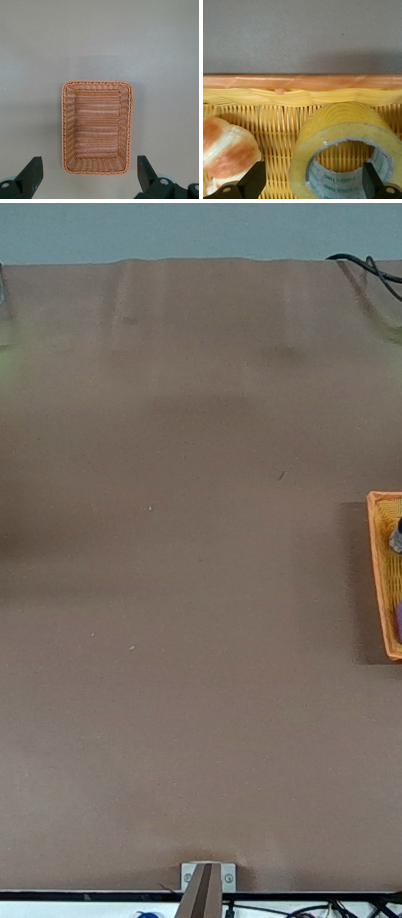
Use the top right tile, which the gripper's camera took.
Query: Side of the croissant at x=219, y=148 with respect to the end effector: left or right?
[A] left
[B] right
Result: A
